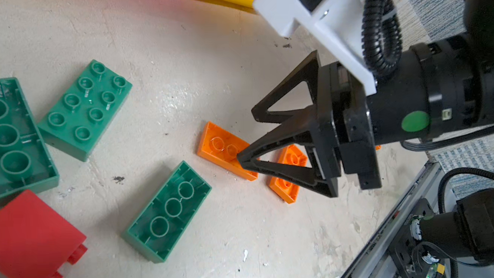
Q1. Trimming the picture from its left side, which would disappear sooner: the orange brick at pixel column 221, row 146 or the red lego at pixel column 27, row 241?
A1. The red lego

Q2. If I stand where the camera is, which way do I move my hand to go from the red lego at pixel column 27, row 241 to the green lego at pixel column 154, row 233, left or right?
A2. Right

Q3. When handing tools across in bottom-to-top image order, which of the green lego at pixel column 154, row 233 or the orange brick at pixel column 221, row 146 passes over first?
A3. The green lego

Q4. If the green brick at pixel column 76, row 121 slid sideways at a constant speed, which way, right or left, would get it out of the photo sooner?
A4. Left

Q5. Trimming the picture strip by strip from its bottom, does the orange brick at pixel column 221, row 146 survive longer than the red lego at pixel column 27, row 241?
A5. Yes

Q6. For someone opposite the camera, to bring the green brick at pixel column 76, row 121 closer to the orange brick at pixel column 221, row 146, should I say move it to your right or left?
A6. Left

